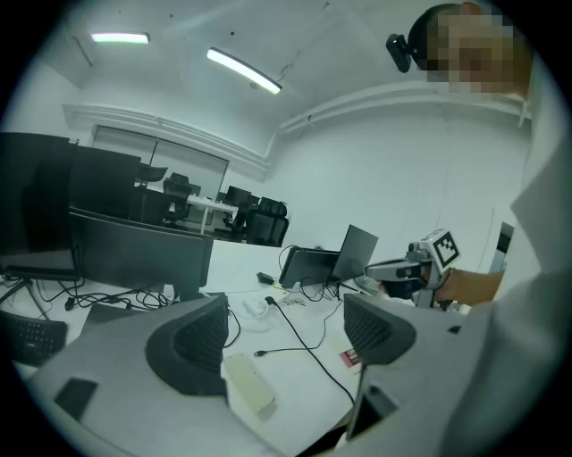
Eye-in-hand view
> Quick one: depth of the point at (274, 181)?
roughly 10.4 feet
> Depth of the point at (301, 178) from the viewer?
roughly 8.0 feet
> What distance separates the point at (266, 223) from the point at (396, 144)?
roughly 6.0 feet
